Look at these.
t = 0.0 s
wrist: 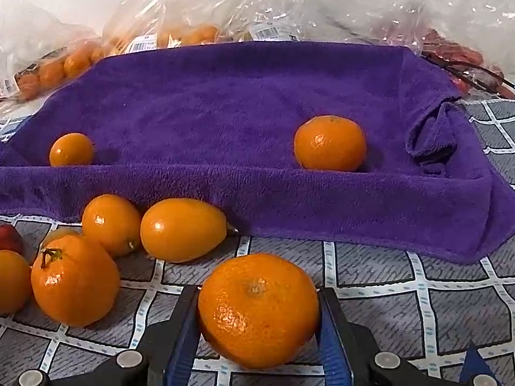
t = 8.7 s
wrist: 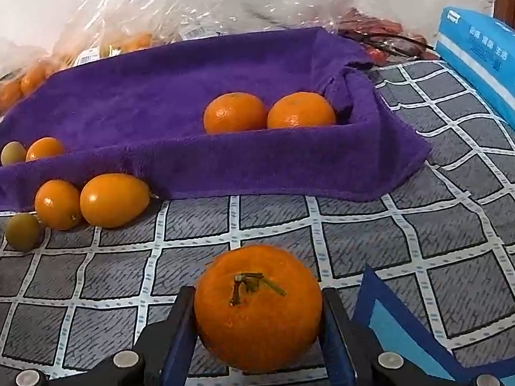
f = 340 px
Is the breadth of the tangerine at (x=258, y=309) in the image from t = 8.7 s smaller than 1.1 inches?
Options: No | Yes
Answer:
No
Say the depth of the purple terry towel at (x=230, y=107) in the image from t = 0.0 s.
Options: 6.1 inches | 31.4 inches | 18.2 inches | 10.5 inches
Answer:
10.5 inches
